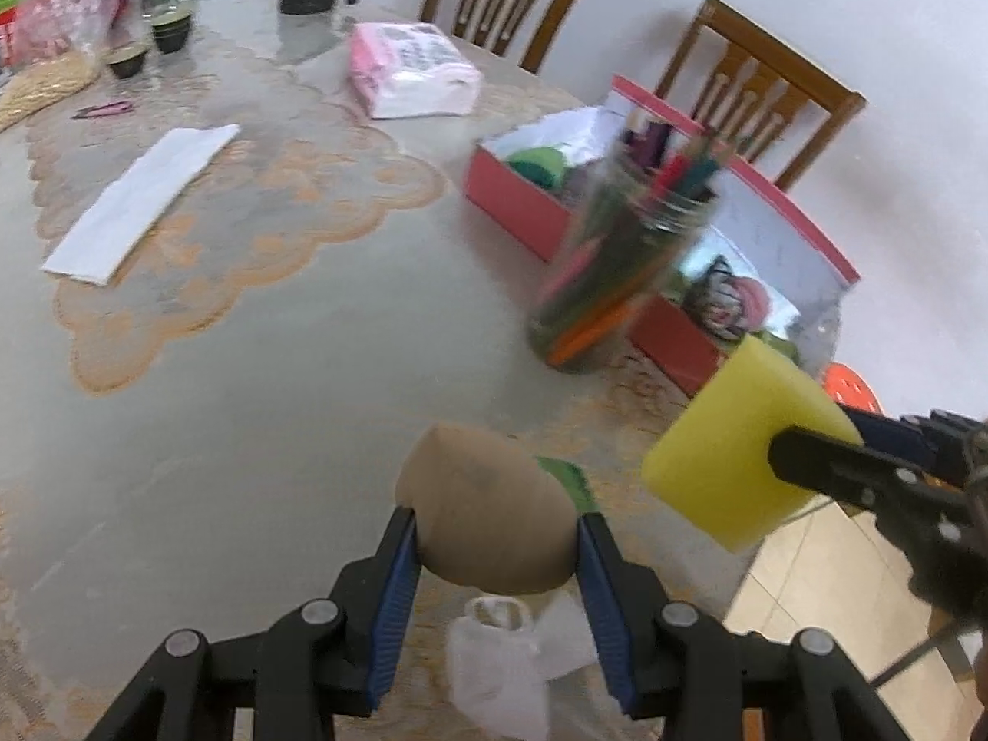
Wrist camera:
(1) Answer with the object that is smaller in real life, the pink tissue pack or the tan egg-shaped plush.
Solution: The tan egg-shaped plush
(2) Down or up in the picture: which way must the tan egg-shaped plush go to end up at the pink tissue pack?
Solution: Up
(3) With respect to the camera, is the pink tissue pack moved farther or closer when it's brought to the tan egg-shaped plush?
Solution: Closer
